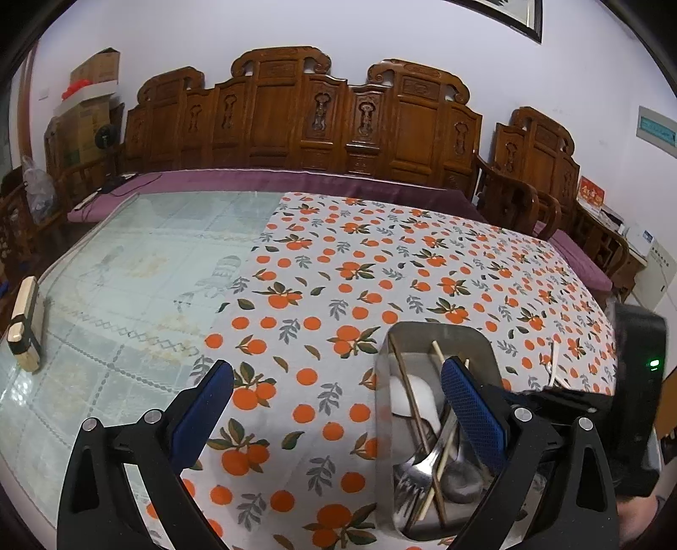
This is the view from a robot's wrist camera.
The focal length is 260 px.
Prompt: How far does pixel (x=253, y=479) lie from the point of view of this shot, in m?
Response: Approximately 0.172 m

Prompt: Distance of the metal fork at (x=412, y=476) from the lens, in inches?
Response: Approximately 7.0 in

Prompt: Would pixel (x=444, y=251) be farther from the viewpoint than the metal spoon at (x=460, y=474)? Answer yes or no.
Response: Yes

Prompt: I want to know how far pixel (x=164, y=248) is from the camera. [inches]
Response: Approximately 16.2 in

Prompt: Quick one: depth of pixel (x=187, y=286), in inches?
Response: Approximately 13.6 in

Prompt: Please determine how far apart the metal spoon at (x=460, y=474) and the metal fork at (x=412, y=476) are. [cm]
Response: Approximately 4.6 cm

